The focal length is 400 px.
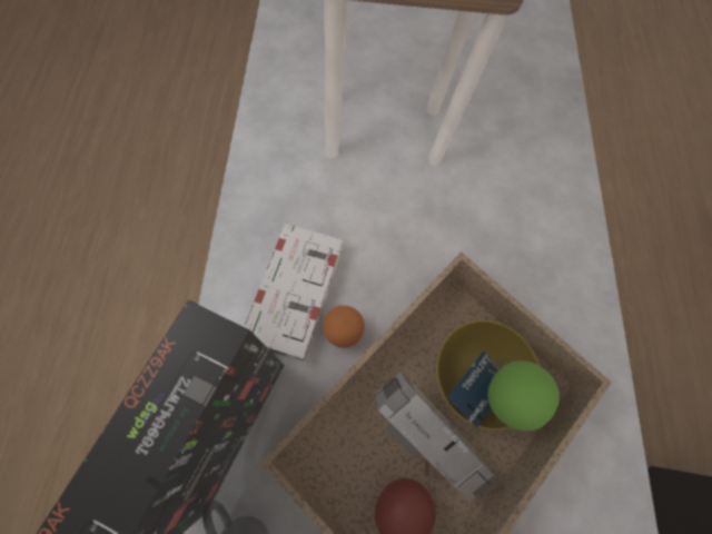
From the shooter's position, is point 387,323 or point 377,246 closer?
point 387,323

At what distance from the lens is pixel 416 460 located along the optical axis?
0.54m

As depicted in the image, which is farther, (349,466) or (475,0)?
(349,466)

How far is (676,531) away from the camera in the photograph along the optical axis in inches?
39.94

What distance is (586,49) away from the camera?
192.5cm

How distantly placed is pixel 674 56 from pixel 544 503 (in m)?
2.36

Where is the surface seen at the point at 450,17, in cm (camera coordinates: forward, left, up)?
(83.4, -19.7, 52.4)

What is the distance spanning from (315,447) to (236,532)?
134 mm

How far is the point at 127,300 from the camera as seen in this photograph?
1.37 metres

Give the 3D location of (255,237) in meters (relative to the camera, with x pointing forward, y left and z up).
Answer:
(0.638, 0.162, 0.047)

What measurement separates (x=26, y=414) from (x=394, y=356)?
4.262 feet

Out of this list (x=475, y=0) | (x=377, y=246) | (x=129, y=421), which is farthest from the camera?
(x=377, y=246)

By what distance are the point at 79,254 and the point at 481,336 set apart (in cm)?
143.9

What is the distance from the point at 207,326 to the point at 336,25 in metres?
0.37

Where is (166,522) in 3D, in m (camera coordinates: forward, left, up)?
(0.335, 0.160, -0.216)

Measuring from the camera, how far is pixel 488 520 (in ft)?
1.62

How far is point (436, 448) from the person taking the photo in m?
0.48

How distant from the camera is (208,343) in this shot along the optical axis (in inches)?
12.25

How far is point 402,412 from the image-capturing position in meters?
0.47

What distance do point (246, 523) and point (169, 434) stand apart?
0.27 m

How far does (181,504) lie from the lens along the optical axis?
0.36m

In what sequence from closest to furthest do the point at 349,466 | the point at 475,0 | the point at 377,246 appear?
the point at 475,0
the point at 349,466
the point at 377,246
